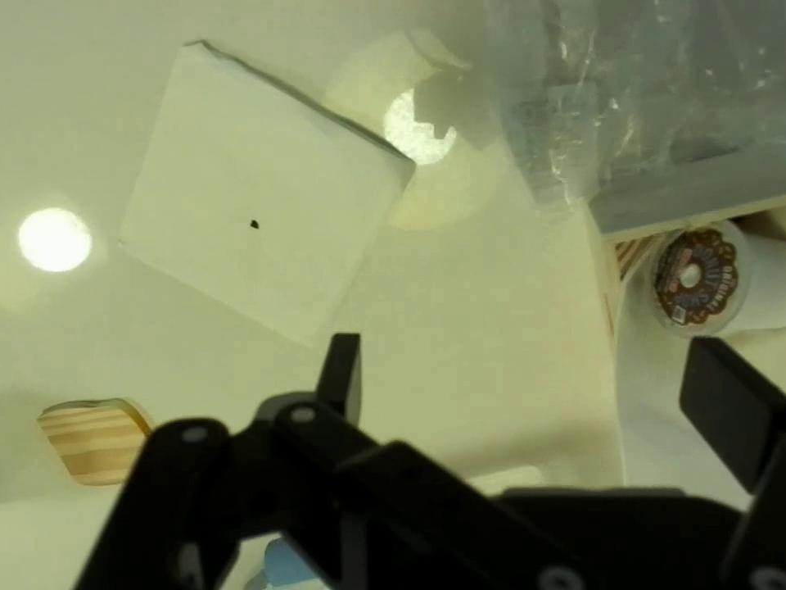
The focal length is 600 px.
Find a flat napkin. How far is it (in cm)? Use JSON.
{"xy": [264, 188], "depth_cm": 30.4}
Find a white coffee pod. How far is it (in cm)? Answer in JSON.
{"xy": [698, 279], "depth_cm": 23.2}
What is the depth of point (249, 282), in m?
0.333
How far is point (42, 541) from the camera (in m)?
0.453
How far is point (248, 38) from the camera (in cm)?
27.3
